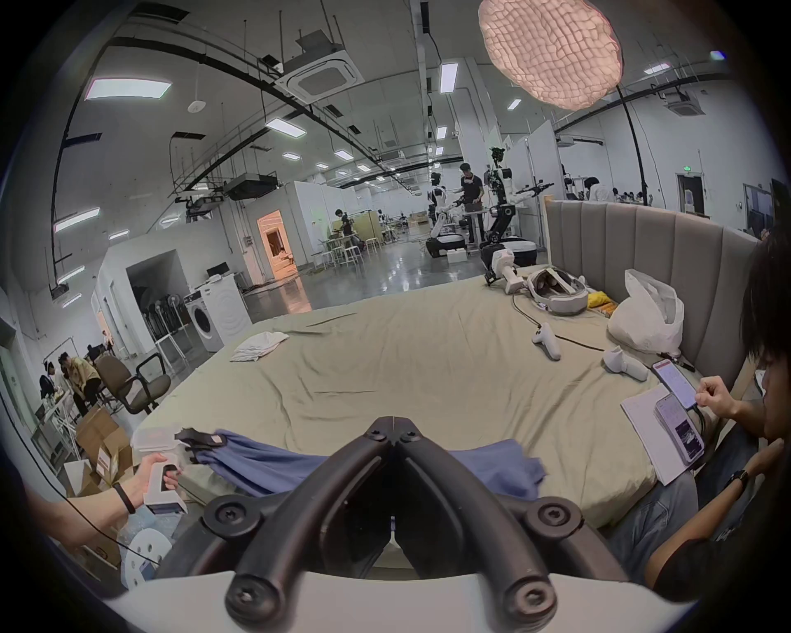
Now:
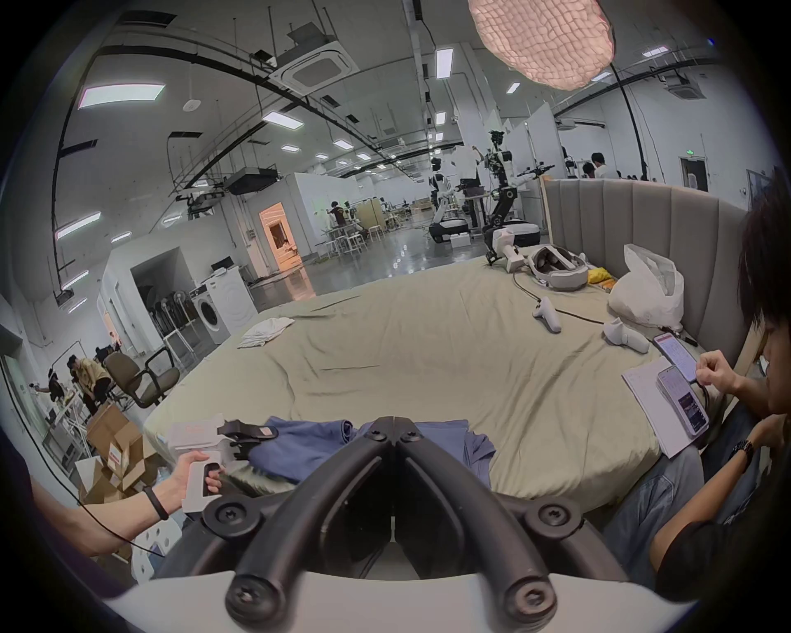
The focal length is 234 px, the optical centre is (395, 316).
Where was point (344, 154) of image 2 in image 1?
[344, 164]
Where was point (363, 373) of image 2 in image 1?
[359, 398]
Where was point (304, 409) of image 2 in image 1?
[299, 433]
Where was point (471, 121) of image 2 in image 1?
[471, 136]
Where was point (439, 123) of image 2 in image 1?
[440, 137]
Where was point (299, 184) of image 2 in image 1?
[298, 193]
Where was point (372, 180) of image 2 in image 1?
[370, 192]
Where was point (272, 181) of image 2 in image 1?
[271, 189]
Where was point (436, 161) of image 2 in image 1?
[436, 175]
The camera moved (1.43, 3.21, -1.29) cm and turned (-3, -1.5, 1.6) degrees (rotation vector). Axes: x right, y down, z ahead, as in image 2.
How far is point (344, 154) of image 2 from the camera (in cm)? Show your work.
Match in image 1: (344, 164)
Lens distortion: too large to triangulate
Depth ≈ 684.2 cm
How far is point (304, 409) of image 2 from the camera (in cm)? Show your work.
Match in image 1: (299, 433)
Lens distortion: too large to triangulate
Depth ≈ 51.5 cm
